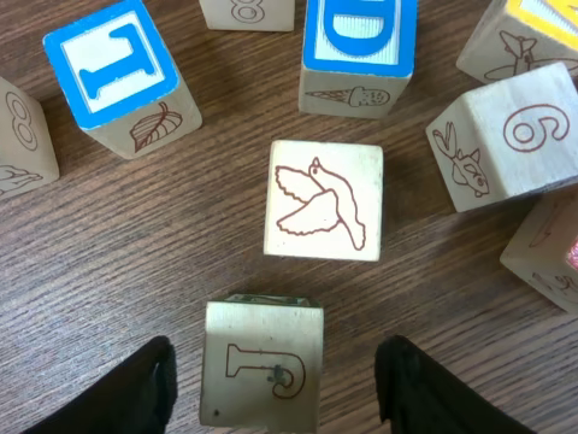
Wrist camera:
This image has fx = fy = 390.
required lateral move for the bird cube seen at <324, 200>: right
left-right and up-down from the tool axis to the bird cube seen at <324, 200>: right 1.2 cm, then up 3.2 cm
